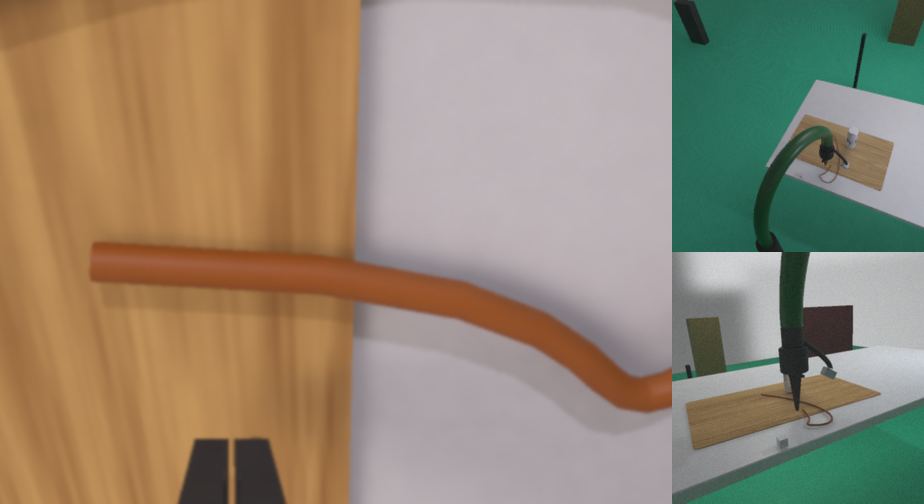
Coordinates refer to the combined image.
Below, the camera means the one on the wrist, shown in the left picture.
Please tell me the depth of the spot at column 40, row 267 as seen from the camera.
Options: 0.10 m | 0.40 m | 0.21 m | 0.79 m
Answer: 0.10 m
Let me know the depth of the spot at column 352, row 53.
Options: 0.14 m | 0.06 m | 0.04 m | 0.09 m
Answer: 0.09 m
What's the camera's distance to the spot at column 440, row 499?
Options: 0.15 m | 0.39 m | 0.24 m
Answer: 0.15 m
Please tell me the depth of the spot at column 477, row 102 as seen from the camera.
Options: 0.05 m | 0.10 m | 0.03 m | 0.07 m
Answer: 0.10 m
